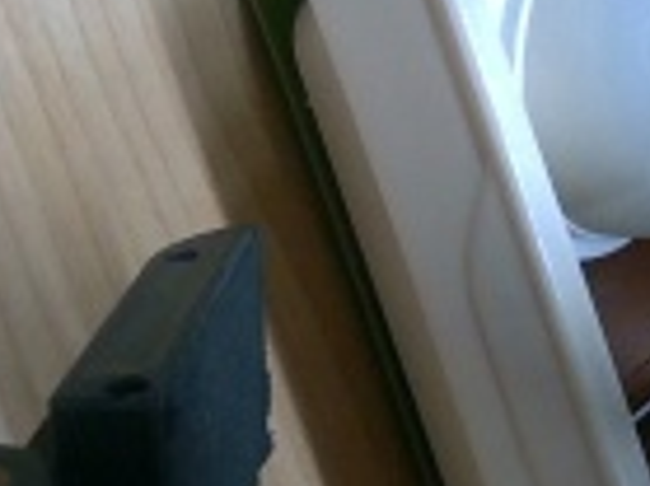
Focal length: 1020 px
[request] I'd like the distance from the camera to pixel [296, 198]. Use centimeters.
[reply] 17.1 cm
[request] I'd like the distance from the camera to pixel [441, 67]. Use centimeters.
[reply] 10.8 cm
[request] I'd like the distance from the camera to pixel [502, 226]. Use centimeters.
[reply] 10.7 cm
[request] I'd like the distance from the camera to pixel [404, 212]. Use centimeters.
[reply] 11.6 cm
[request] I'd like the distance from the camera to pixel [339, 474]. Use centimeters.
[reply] 16.3 cm
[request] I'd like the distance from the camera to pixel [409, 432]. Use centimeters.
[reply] 17.0 cm
